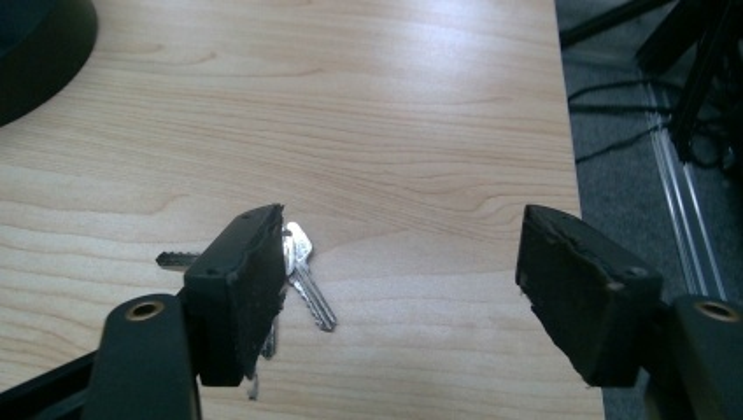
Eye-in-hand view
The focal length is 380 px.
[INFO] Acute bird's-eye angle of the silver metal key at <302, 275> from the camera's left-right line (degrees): 69 degrees
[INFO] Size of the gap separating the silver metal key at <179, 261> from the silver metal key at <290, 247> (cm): 3.8 cm
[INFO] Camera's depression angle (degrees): 63 degrees
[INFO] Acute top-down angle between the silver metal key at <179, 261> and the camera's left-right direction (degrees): 3 degrees
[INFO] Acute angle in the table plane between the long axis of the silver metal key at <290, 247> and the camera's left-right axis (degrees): 66 degrees
